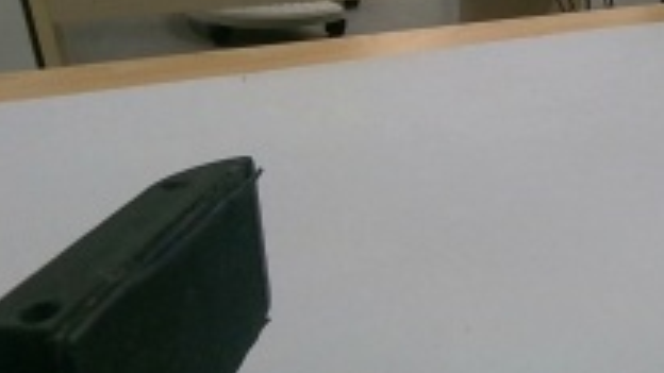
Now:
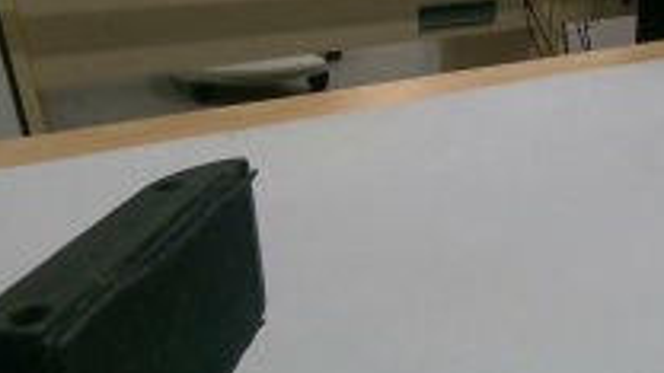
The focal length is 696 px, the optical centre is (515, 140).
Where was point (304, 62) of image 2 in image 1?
[322, 8]
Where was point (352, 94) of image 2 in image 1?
[370, 40]
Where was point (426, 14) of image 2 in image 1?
out of view
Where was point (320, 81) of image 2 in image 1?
[338, 27]
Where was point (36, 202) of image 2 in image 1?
[41, 138]
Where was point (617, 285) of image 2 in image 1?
[645, 254]
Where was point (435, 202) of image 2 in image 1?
[455, 157]
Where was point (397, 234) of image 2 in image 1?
[414, 189]
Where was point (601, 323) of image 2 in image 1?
[627, 294]
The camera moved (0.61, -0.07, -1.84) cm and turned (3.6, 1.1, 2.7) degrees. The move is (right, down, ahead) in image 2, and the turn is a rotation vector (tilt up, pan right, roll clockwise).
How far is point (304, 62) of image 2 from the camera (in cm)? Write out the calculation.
Same point in image 1: (322, 8)
Lens distortion: small
Without the rotation = (322, 8) rotated by (-3.6, -1.1, -2.7) degrees = (304, 62)
Parallax in x = 304 - 304 = 0 px, too small to triangulate
Depth ~ 210.0 cm
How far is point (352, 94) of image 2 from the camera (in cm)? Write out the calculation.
Same point in image 1: (370, 40)
Lens distortion: small
Without the rotation = (370, 40) rotated by (-3.6, -1.1, -2.7) degrees = (354, 91)
Parallax in y = 91 - 94 = -3 px, too small to triangulate
Depth ~ 55.0 cm
